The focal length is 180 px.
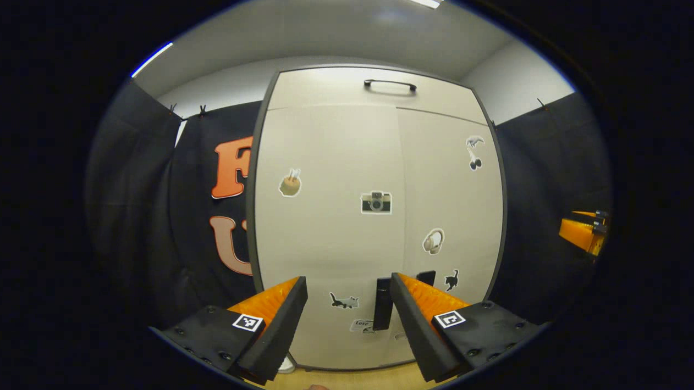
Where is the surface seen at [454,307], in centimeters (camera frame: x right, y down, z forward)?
(7.0, 8.2, 7.5)

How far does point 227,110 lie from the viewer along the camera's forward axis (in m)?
0.696

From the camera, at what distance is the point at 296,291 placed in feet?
0.390

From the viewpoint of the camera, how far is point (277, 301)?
9.7 centimetres

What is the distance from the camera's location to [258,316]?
7.2 centimetres

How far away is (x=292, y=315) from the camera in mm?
94

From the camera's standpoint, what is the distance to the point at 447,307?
7.7cm

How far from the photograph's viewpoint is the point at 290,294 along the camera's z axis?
112 mm

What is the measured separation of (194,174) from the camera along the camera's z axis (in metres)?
0.671

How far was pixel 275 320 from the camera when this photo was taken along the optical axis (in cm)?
7.2
